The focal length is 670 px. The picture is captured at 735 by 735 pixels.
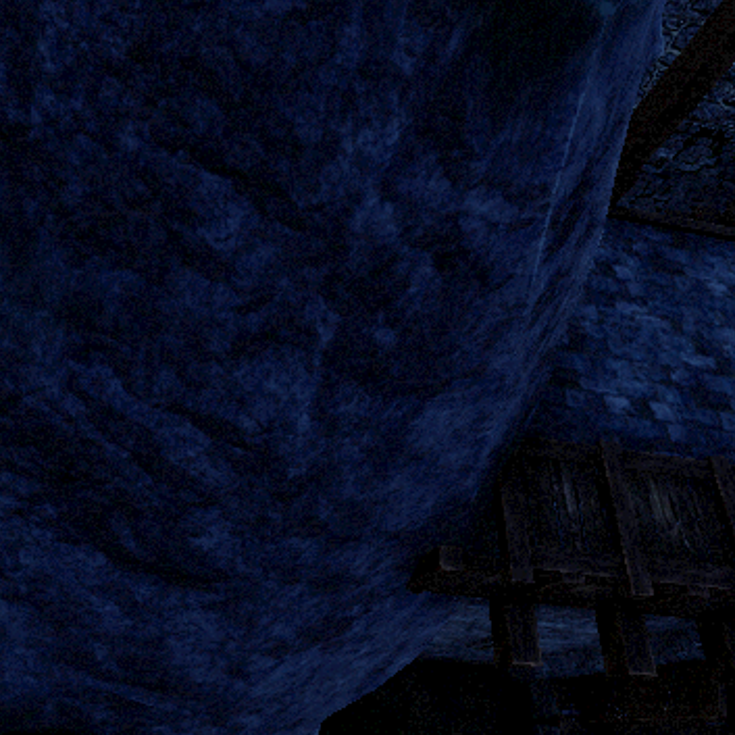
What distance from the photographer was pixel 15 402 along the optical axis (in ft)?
10.8

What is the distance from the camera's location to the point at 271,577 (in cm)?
450

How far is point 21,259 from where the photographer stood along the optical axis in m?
2.85

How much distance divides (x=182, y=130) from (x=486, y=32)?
1.23 m

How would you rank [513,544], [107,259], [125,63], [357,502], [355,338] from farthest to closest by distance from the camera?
[513,544]
[357,502]
[355,338]
[107,259]
[125,63]

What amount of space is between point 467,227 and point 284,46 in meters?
1.23

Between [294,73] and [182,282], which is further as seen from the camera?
[182,282]

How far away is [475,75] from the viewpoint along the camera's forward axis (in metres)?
2.54

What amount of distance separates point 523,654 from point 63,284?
4661 millimetres

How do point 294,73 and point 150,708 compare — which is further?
point 150,708

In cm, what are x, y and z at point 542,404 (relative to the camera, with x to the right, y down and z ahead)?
(145, 28, 590)

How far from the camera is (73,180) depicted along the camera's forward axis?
8.56 feet

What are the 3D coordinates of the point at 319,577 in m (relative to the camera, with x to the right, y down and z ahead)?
(-0.35, 1.40, 4.81)

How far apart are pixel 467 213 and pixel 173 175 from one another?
4.36 feet

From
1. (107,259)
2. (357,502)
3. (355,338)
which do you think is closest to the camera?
(107,259)

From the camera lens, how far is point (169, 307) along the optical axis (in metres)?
3.03

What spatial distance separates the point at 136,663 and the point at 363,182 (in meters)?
3.87

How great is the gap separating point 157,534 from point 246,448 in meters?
0.88

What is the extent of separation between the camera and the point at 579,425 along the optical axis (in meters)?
5.92

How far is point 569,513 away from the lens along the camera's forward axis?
5.50m

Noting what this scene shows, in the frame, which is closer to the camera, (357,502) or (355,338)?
(355,338)

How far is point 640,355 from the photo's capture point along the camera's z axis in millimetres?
6479

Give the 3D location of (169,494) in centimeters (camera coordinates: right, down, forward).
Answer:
(-112, 69, 378)
